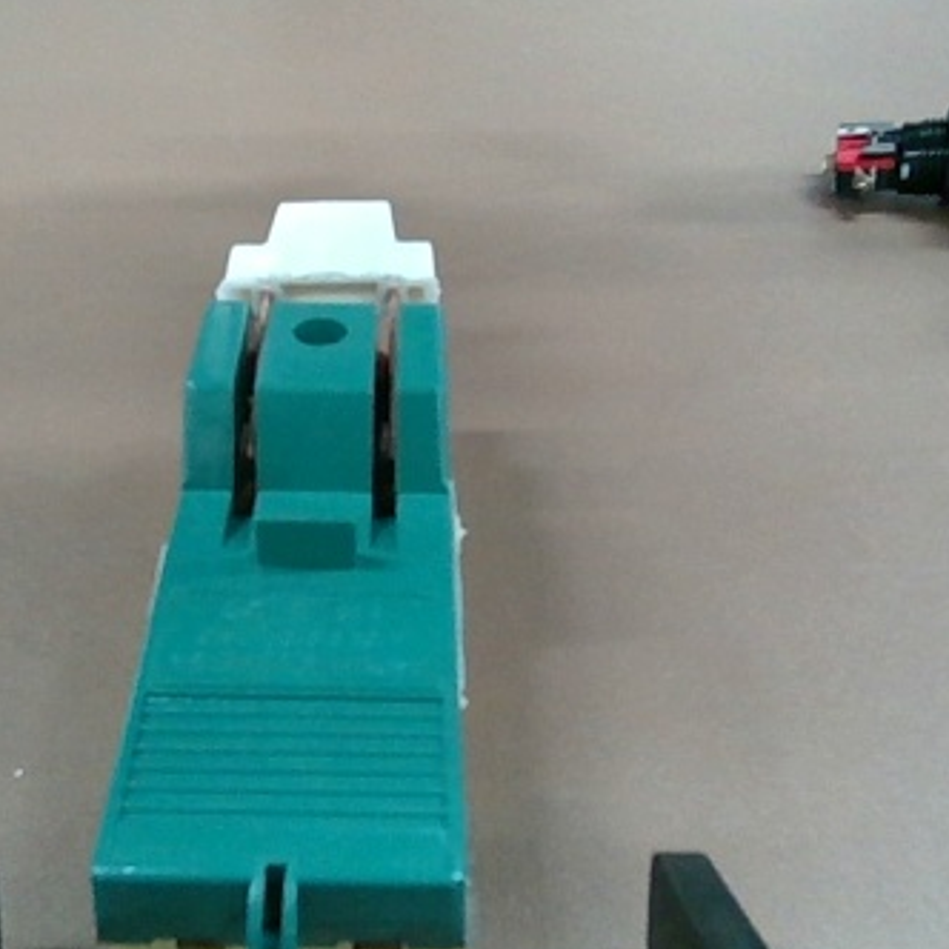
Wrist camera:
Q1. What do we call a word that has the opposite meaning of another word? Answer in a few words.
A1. An antonym

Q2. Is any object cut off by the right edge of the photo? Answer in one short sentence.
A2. Yes, a black and red object is cut off by the right edge.

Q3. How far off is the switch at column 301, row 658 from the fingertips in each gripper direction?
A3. 0.002 meters to the left, 0.042 meters up and 0.015 meters back from the fingertips.

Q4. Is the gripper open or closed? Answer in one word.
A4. Open

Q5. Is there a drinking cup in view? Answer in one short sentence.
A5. No, there is no drinking cup in view.

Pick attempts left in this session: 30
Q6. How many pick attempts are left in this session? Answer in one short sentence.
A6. There are 30 pick attempts left in this session.

